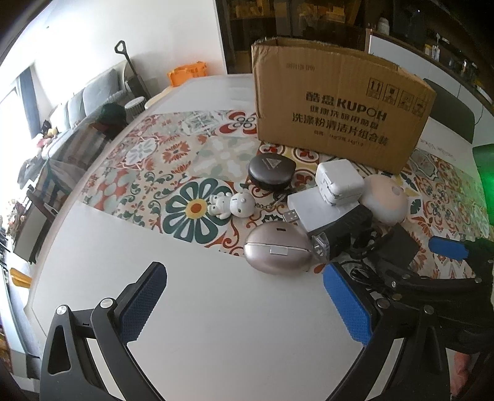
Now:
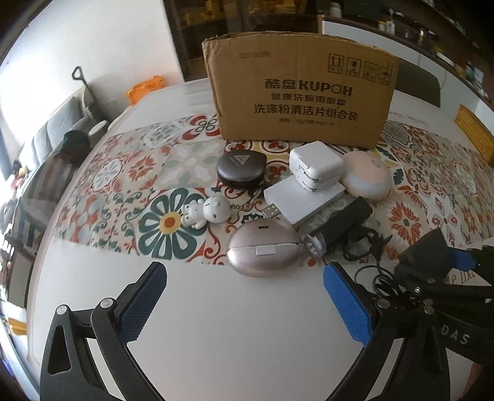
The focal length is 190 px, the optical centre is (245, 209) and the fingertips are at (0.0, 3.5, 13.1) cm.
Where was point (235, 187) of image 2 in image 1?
[262, 187]
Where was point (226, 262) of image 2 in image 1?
[242, 254]
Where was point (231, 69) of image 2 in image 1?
[276, 76]
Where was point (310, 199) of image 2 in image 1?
[328, 212]
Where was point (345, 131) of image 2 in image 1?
[374, 154]
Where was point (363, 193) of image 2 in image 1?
[378, 216]
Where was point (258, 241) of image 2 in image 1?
[274, 241]
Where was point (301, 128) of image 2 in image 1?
[333, 142]
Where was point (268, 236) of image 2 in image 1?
[284, 239]
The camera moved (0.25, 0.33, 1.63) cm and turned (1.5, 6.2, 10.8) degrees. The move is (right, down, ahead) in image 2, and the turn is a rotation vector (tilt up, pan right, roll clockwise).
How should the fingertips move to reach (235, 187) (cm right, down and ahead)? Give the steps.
In image 1: (262, 187)
Lens distortion: small
Corrected for the turn = (262, 187) rotated by (-1.5, -6.2, -10.8) degrees = (238, 191)
Parallax in y = 191 - 187 = 4 px, too small to triangulate
Depth ~ 20.3 cm
Right of the camera = (x - centre x) * depth / focal length = (235 - 245) * 20.3 / 190 = -1.1 cm
Down from the camera = (y - centre y) * depth / focal length = (187 - 209) * 20.3 / 190 = -2.4 cm
From the fingertips = (right, down, depth) - fingertips = (-1.1, -2.4, 20.3) - (0.0, 3.5, 13.1) = (-1.1, -5.9, 7.2) cm
Between the fingers? no
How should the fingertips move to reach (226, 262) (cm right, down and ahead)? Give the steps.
In image 1: (242, 254)
Lens distortion: small
Corrected for the turn = (242, 254) rotated by (-1.5, -6.2, -10.8) degrees = (230, 261)
Parallax in x = 230 - 226 = 4 px, too small to triangulate
Depth ~ 16.9 cm
Right of the camera = (x - centre x) * depth / focal length = (226 - 245) * 16.9 / 190 = -1.7 cm
Down from the camera = (y - centre y) * depth / focal length = (262 - 209) * 16.9 / 190 = 4.7 cm
From the fingertips = (right, down, depth) - fingertips = (-1.7, 4.7, 16.9) - (0.0, 3.5, 13.1) = (-1.7, 1.2, 3.8) cm
Between the fingers? no
